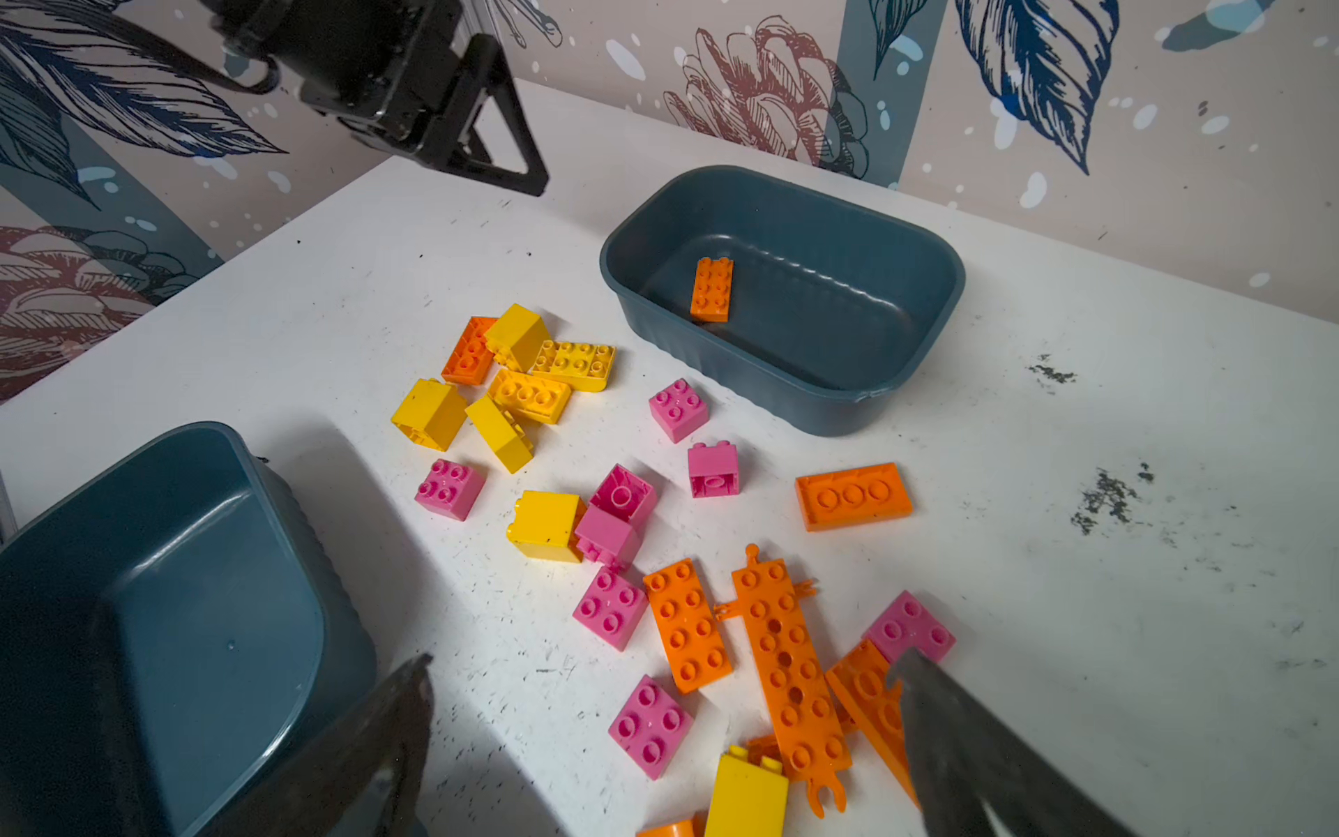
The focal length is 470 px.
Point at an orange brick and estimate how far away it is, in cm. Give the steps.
Pixel: (844, 498)
Edges: (800, 505), (904, 488)
Span in pixels = sqrt((904 - 800)^2 + (505 - 488)^2) = 105 px
True span: about 6.5 cm
Depth = focal length * true span / span in pixels = 470 * 6.5 / 105 = 29.1 cm
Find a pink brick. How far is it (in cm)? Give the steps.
Pixel: (681, 411)
Edges: (665, 389), (693, 431)
Span in pixels = sqrt((693 - 665)^2 + (431 - 389)^2) = 50 px
True span: about 3.5 cm
Depth = focal length * true span / span in pixels = 470 * 3.5 / 50 = 32.9 cm
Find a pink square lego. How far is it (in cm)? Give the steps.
Pixel: (653, 725)
Edges: (622, 709), (679, 746)
Span in pixels = sqrt((679 - 622)^2 + (746 - 709)^2) = 68 px
True span: about 3.2 cm
Depth = focal length * true span / span in pixels = 470 * 3.2 / 68 = 22.1 cm
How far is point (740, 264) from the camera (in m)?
0.431
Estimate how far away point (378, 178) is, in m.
0.606
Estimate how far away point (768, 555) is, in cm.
29.5
